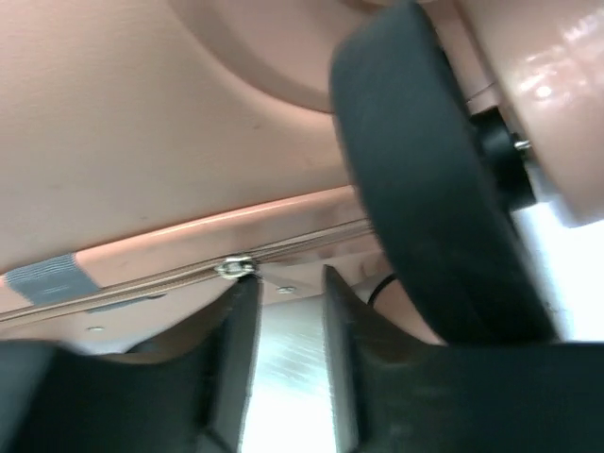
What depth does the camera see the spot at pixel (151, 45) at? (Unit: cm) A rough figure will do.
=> 8 cm.
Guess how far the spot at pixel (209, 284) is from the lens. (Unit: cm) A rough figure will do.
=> Its depth is about 15 cm.
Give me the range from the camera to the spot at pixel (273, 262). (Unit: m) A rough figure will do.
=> Depth: 0.14 m.
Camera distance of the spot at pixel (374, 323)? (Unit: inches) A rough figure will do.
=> It's roughly 4 in from the lens.
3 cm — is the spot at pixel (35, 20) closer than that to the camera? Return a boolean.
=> false
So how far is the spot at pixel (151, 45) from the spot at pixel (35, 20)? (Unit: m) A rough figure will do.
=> Somewhere around 0.02 m.
